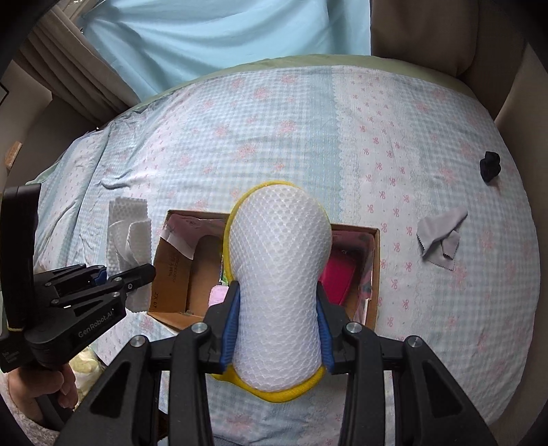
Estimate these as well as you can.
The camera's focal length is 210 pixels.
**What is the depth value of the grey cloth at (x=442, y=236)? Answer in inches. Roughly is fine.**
Around 11 in

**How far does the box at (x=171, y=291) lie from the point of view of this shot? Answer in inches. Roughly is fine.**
Around 12 in

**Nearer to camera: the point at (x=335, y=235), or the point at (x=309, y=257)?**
The point at (x=309, y=257)

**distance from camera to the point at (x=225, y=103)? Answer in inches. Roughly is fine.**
Around 20 in

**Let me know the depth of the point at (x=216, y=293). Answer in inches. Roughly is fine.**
Around 11 in

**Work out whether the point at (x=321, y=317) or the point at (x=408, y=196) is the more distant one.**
The point at (x=408, y=196)

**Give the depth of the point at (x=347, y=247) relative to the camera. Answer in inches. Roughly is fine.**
Around 11 in

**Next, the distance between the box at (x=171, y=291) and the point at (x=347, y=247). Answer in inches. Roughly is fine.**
Around 11 in

